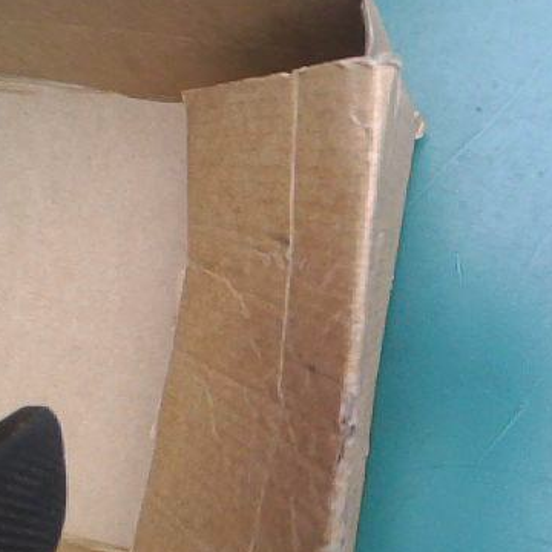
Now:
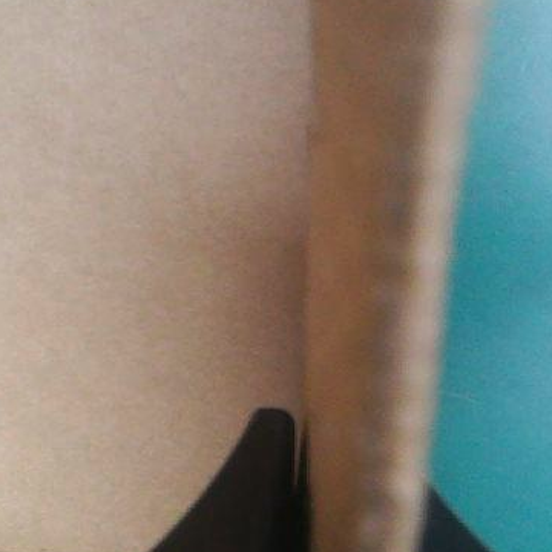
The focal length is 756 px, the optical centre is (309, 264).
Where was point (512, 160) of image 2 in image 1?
[442, 306]
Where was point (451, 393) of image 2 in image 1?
[414, 435]
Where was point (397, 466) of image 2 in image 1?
on the gripper
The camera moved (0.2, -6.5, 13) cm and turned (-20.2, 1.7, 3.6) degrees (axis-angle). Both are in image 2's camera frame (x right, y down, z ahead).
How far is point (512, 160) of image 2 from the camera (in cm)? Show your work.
Same point in image 1: (442, 306)
Lens distortion: small
With the camera's turn undone = (442, 306) rotated by (20.2, -1.7, -3.6) degrees = (418, 25)
Parallax in y = 25 - 160 = -135 px
Pixels from centre = 25 - 264 = -239 px
Depth = (focal length * move down - pixels from centre * move ahead) / parallax = (756 * (-6.5) - (-239) * 13) / (-135) = (-4914 - (-3107)) / (-135) = -1807 / (-135) = 13.4 cm
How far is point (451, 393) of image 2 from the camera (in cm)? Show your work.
Same point in image 1: (414, 435)
Lens distortion: small
With the camera's turn undone = (414, 435) rotated by (20.2, -1.7, -3.6) degrees = (392, 159)
Parallax in y = 159 - 393 = -234 px
Pixels from centre = 159 - 264 = -105 px
Depth = (focal length * move down - pixels from centre * move ahead) / parallax = (756 * (-6.5) - (-105) * 13) / (-234) = (-4914 - (-1365)) / (-234) = -3549 / (-234) = 15.2 cm
